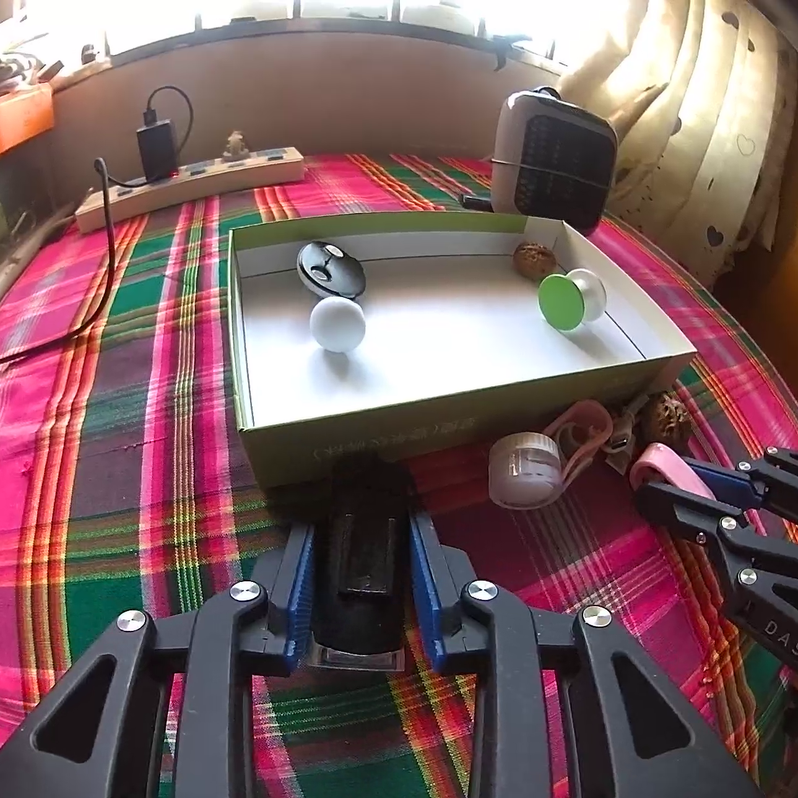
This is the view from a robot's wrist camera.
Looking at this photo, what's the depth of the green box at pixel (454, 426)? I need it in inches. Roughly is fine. 5 in
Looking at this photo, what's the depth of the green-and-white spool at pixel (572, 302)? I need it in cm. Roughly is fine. 18 cm
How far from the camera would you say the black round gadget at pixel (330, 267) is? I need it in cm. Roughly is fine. 19 cm
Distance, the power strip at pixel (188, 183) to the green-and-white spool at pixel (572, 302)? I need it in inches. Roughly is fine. 14 in
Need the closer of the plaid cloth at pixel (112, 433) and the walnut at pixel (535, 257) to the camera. the plaid cloth
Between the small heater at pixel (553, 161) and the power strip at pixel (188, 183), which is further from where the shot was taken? the power strip
